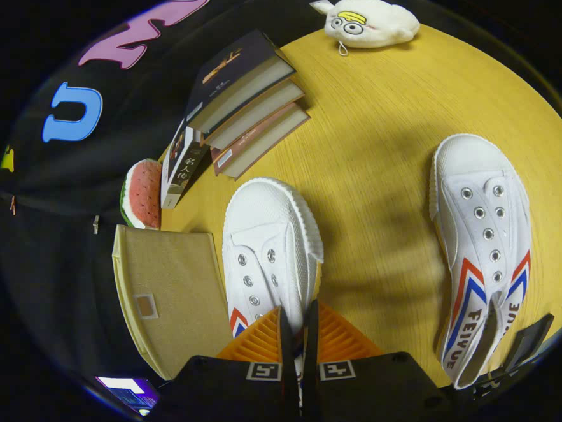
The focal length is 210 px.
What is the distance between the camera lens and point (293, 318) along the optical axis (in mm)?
113

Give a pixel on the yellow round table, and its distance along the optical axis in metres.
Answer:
(384, 178), 0.203 metres

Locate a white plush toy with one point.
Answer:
[371, 22]

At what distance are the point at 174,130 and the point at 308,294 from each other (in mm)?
878

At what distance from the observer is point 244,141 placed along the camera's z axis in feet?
0.974

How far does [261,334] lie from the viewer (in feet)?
0.306

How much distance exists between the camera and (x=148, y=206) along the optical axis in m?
0.566

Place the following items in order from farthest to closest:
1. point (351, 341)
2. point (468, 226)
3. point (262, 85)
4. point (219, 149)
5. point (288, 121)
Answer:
point (219, 149)
point (288, 121)
point (262, 85)
point (468, 226)
point (351, 341)

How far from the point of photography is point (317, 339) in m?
0.083

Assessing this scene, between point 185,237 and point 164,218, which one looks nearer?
point 185,237

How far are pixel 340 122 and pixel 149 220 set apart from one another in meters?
0.595

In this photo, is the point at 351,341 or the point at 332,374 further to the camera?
the point at 351,341

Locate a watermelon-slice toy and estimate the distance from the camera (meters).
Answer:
(142,194), 0.558 meters

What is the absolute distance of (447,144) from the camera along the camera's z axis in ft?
0.406

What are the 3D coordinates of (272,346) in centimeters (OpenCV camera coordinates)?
(-0.6, 7.5, 8.2)

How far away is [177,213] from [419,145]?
0.558 metres

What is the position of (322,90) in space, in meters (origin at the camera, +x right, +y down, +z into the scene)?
(0.060, -0.224, 0.279)

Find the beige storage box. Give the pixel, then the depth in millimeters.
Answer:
(170, 293), 261 millimeters

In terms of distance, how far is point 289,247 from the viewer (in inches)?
4.86

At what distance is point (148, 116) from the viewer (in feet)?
1.991

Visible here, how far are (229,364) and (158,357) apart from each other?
25.4 cm
